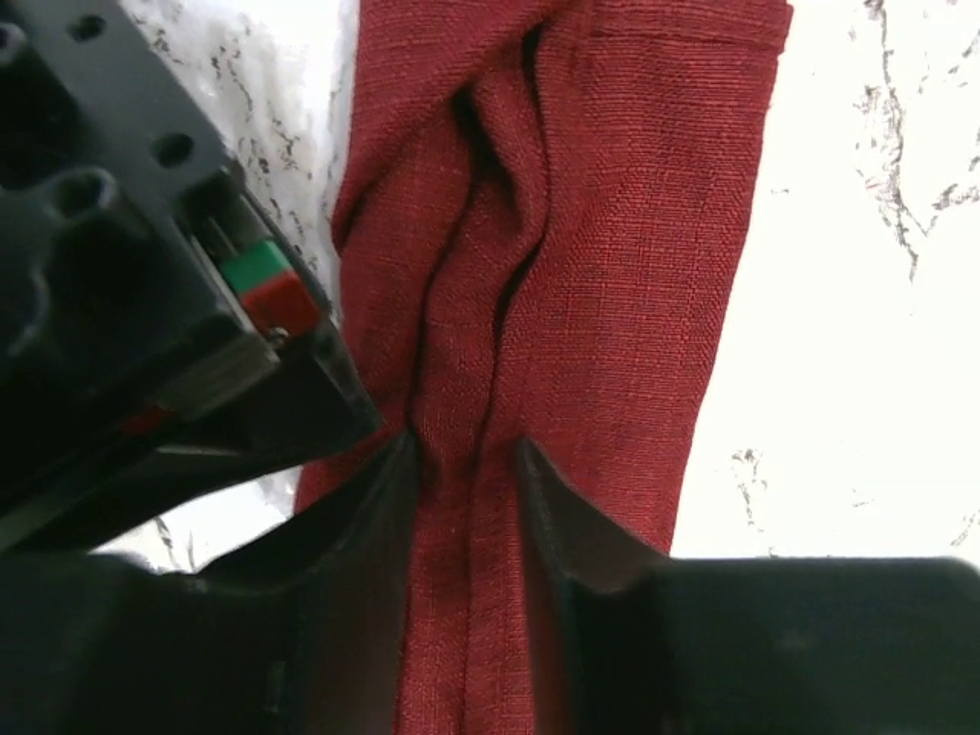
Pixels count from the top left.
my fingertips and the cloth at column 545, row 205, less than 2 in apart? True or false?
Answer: false
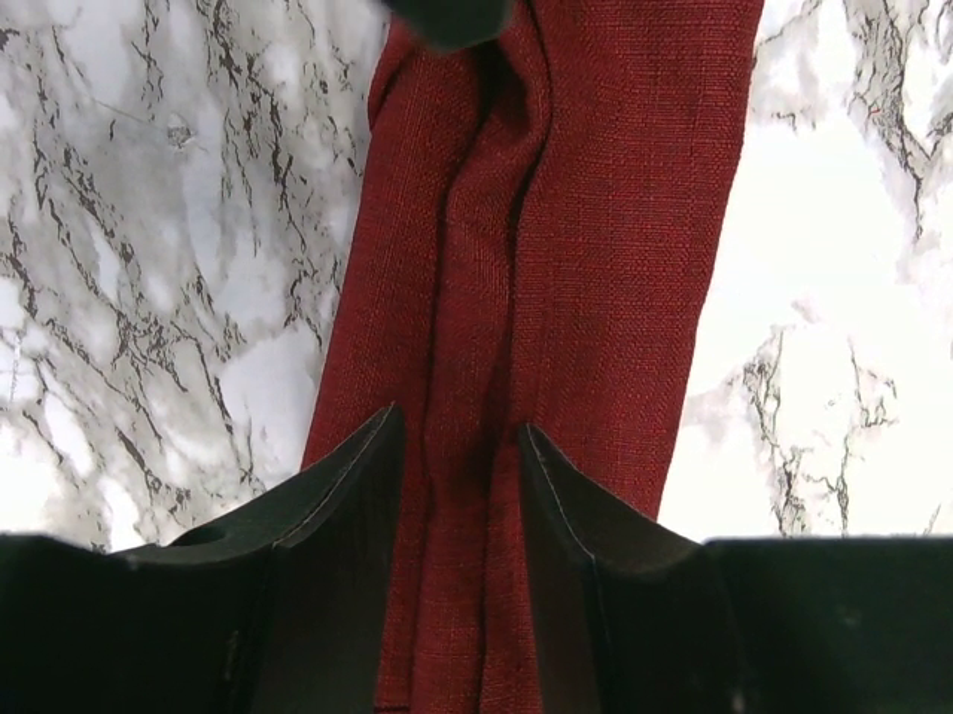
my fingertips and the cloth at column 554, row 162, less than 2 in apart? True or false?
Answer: false
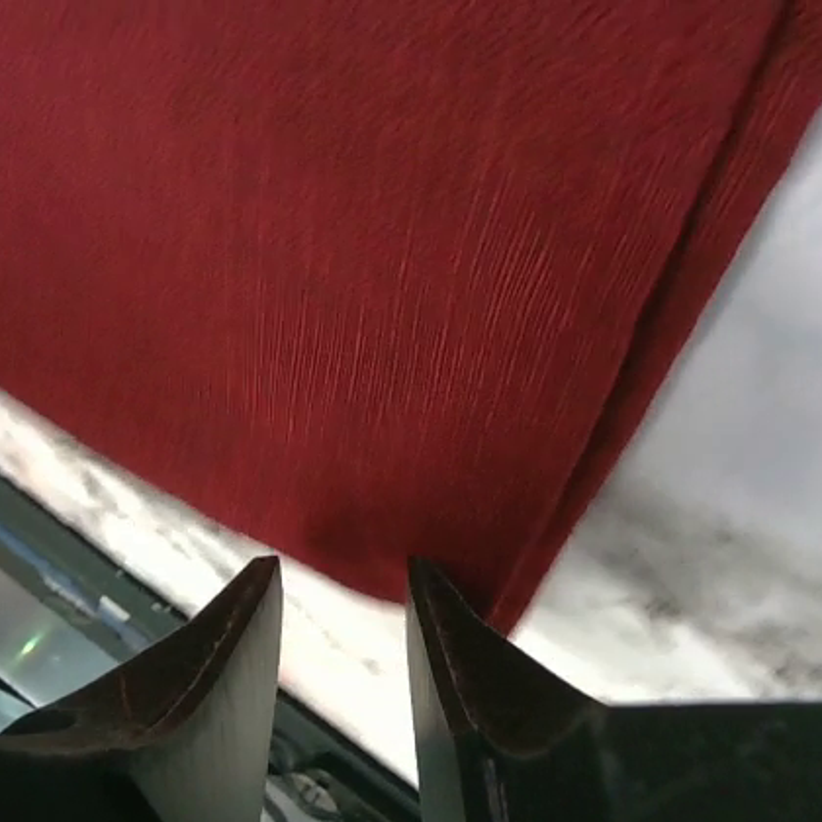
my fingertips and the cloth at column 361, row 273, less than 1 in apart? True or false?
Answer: false
